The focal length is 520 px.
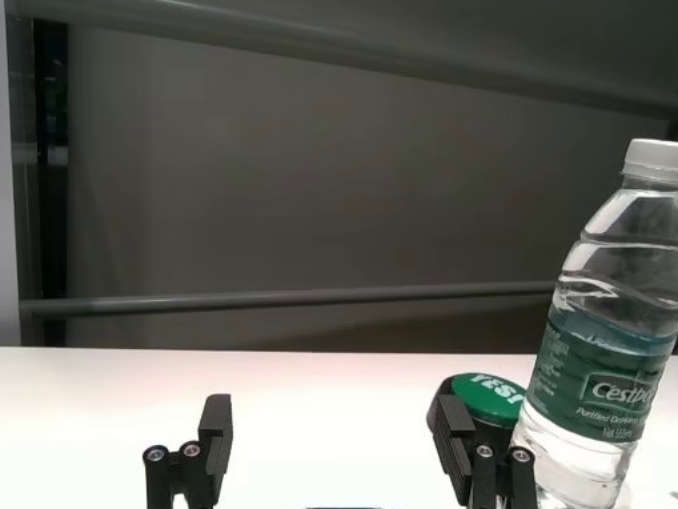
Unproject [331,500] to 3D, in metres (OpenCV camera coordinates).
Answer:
(-0.005, 0.141, 0.296)

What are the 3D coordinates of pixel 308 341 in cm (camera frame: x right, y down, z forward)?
(-5.8, 16.3, 97.0)

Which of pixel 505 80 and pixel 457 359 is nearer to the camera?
pixel 457 359

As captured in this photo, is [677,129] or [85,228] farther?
[677,129]

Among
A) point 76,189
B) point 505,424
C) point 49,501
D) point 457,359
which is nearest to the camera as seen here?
point 49,501

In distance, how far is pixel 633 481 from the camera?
362 millimetres

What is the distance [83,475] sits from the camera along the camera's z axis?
0.923 feet

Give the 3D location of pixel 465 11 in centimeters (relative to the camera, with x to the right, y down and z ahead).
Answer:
(20.6, -39.7, 87.3)

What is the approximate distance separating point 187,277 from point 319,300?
235mm

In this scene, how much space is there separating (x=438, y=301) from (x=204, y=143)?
1.846ft

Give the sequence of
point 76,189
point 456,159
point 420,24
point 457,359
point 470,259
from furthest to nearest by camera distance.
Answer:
1. point 470,259
2. point 456,159
3. point 420,24
4. point 76,189
5. point 457,359

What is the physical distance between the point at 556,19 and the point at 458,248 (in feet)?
1.44

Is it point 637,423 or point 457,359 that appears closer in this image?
point 637,423

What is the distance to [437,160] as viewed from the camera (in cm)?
95.1

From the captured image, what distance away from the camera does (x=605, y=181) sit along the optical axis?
3.723ft

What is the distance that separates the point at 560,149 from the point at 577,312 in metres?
0.88

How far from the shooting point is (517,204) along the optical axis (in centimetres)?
105.7

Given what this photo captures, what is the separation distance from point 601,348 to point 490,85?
0.55 m

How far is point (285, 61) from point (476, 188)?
1.424 feet

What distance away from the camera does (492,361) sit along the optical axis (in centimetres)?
51.8

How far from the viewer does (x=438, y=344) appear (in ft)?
3.61

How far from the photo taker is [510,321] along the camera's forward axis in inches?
45.85

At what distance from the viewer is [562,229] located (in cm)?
112.8
